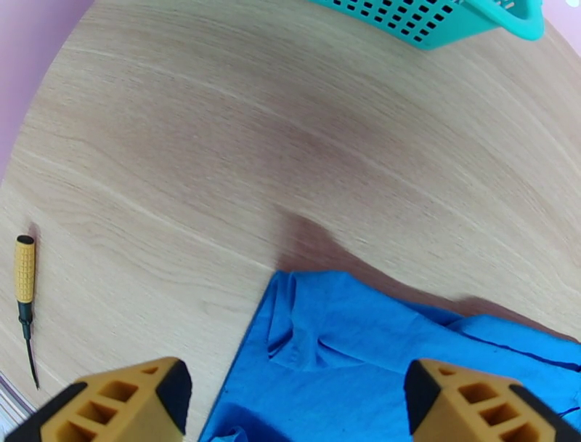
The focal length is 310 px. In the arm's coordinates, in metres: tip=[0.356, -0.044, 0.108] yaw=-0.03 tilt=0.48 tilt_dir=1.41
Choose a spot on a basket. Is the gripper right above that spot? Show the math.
Basket: pixel (426, 23)
Where the gripper would land: (286, 307)
Error right in the picture: about 0.087 m
Error up in the picture: about 0.181 m
Picture right, in the arm's axes = (cos(yaw), sin(yaw)) = (cos(-0.03), sin(-0.03)) = (1.000, -0.030)
Picture up, in the arm's axes = (-sin(yaw), cos(yaw)) = (0.030, 1.000)
Move = error right * picture right + error up * picture up = 0.087 * (1.000, -0.030) + 0.181 * (0.030, 1.000) = (0.092, 0.178) m
Target = tip + move = (0.356, -0.044) + (0.092, 0.178) = (0.448, 0.134) m
Length of the move = sqrt(0.092^2 + 0.178^2) = 0.200 m
Lined up (within 0.02 m)? 0.200 >= 0.02, so no
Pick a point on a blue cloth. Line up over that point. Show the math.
Blue cloth: pixel (327, 350)
Where the gripper would land: (286, 307)
Error right in the picture: about 0.025 m
Error up in the picture: about -0.028 m
Picture right, in the arm's axes = (cos(yaw), sin(yaw)) = (cos(-0.03), sin(-0.03)) = (1.000, -0.030)
Picture up, in the arm's axes = (-sin(yaw), cos(yaw)) = (0.030, 1.000)
Move = error right * picture right + error up * picture up = 0.025 * (1.000, -0.030) + (-0.028) * (0.030, 1.000) = (0.024, -0.029) m
Target = tip + move = (0.356, -0.044) + (0.024, -0.029) = (0.380, -0.073) m
Length of the move = sqrt(0.024^2 + (-0.029)^2) = 0.038 m
Lined up before the move (within 0.02 m)? 0.038 >= 0.02, so no
